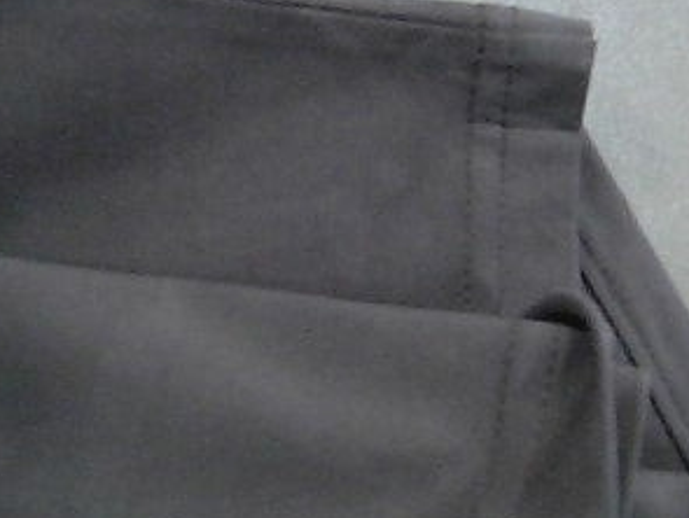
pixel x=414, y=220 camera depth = 199 millimetres.
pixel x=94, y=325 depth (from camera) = 176 millimetres.
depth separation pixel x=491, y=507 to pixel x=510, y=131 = 31 millimetres.
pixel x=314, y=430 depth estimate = 175 millimetres.
